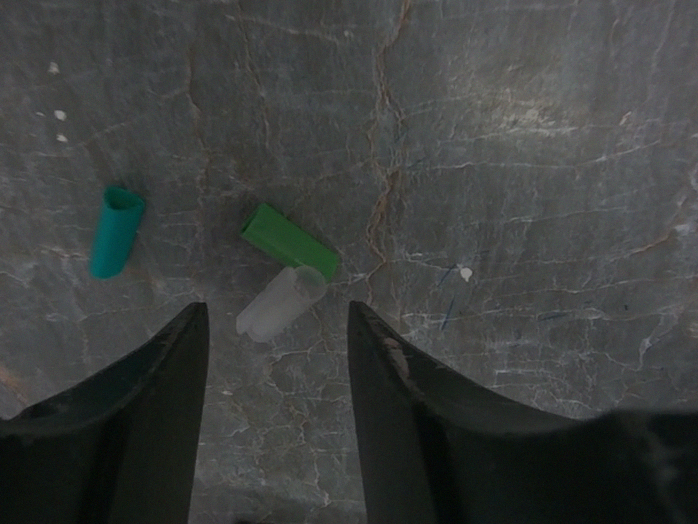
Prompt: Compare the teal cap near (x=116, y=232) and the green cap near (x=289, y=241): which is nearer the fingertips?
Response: the green cap

